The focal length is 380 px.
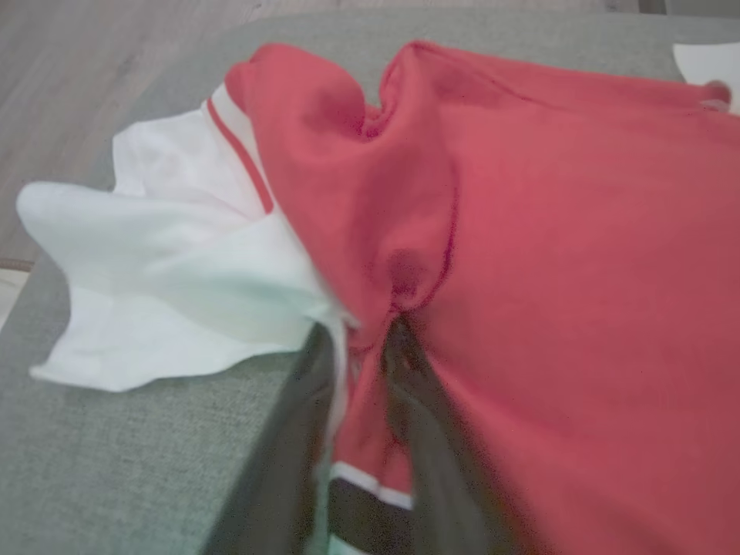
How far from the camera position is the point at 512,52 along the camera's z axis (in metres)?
0.164

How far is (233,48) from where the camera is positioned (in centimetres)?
19.2

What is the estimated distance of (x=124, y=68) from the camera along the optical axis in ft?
2.341

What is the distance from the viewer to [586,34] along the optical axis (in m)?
0.164

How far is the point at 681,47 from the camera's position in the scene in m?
0.154

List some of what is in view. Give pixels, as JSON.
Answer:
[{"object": "garment", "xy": [599, 270]}]
